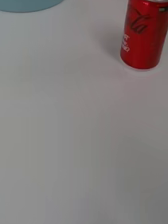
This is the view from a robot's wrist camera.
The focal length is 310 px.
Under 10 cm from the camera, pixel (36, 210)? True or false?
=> False.
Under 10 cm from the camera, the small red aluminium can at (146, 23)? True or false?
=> False.
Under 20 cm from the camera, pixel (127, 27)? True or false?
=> False.
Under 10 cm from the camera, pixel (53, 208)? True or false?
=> False.
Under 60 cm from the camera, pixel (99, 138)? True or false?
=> True.
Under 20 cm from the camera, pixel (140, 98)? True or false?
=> False.
